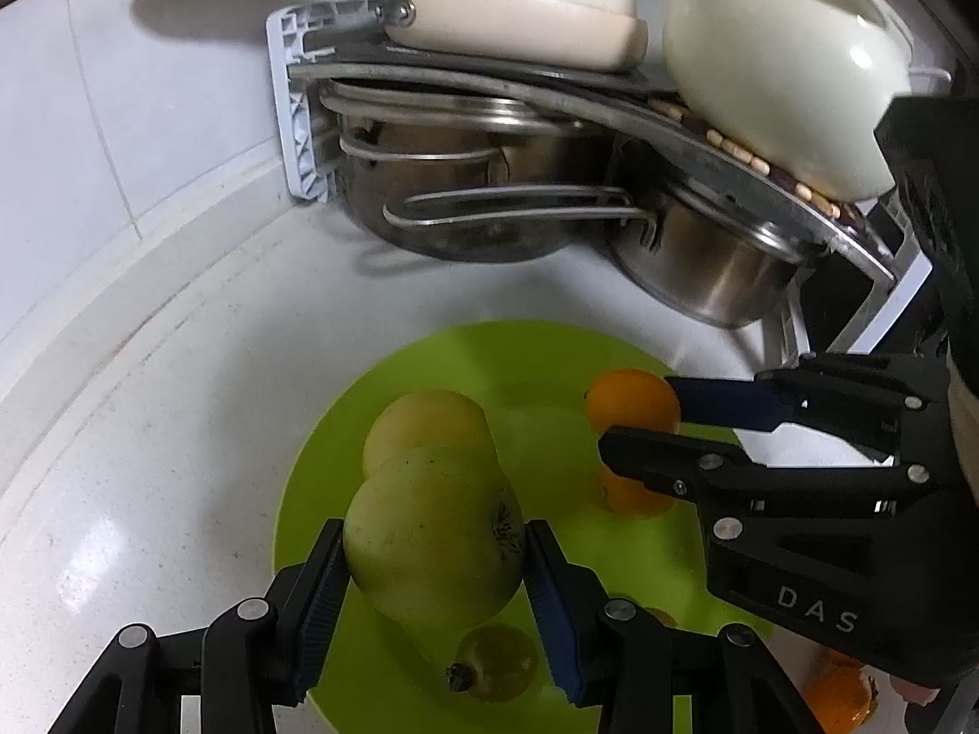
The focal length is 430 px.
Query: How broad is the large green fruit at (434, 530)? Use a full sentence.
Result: The span of the large green fruit at (434, 530) from edge to edge is 44 millimetres.
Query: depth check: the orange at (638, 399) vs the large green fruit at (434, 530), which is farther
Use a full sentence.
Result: Depth comparison of the orange at (638, 399) and the large green fruit at (434, 530): the farther is the orange.
